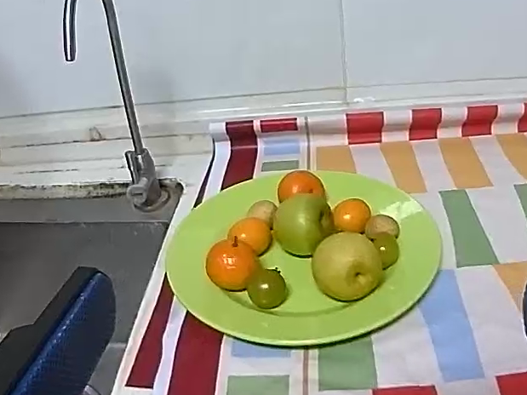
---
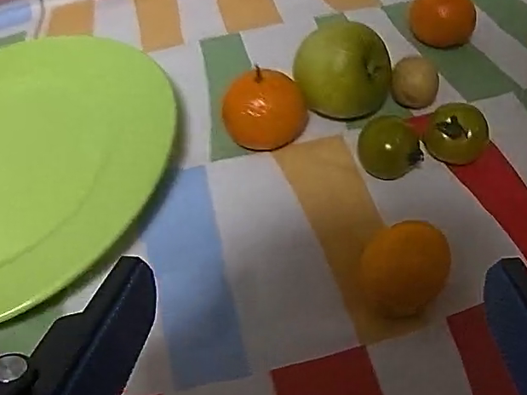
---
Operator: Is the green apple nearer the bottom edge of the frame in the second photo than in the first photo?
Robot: No.
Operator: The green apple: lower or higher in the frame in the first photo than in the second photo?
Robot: Lower.
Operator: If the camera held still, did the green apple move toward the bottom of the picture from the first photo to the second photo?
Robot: No.
